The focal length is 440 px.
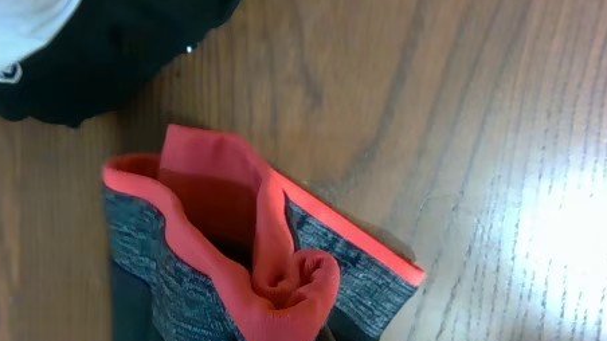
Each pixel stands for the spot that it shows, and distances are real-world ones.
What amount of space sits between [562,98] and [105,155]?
257 millimetres

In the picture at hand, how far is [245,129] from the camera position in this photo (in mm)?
249

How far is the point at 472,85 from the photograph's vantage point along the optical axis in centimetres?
23.6

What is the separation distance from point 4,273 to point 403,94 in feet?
0.907

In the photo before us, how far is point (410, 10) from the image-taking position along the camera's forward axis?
0.233 m

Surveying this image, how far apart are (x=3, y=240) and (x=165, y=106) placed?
144 mm

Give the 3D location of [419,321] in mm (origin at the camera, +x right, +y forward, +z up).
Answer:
(69, 257, -90)

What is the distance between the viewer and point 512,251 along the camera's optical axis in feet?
0.811

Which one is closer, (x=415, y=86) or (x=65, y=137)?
(x=415, y=86)

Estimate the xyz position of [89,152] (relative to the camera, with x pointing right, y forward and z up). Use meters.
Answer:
(-0.130, 0.258, 0.011)

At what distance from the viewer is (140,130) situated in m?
0.254

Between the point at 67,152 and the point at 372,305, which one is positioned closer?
the point at 372,305

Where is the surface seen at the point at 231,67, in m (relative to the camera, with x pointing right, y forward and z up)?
(-0.040, 0.245, 0.057)

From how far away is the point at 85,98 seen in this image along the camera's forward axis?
0.221 metres

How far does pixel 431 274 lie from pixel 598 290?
92 mm

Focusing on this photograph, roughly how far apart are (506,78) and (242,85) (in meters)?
0.141

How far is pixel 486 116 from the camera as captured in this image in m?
0.238

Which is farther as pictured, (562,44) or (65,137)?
(65,137)

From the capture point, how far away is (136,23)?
0.197m

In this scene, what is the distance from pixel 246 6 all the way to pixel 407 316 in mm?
199

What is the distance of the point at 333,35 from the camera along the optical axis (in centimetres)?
23.8
